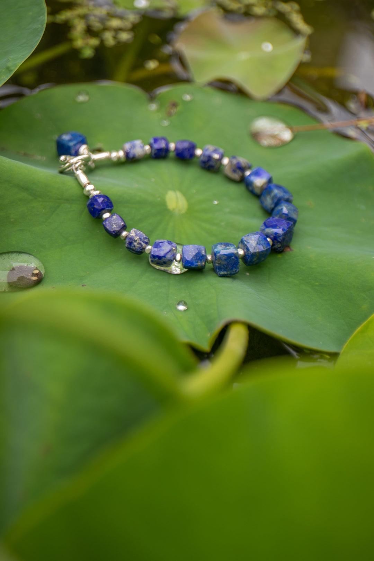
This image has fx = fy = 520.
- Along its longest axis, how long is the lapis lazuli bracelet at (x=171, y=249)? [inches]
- It's 3.1 in long.
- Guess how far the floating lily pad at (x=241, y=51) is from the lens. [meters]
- Looks like 0.228 m.
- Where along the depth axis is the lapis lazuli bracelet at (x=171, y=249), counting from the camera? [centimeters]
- About 16.0 cm from the camera.
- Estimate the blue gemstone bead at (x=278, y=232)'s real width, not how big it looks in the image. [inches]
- Around 0.4 in across.
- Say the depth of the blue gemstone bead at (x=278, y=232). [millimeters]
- Approximately 167 mm.
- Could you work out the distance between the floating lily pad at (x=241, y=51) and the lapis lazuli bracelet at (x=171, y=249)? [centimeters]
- roughly 11.7 cm
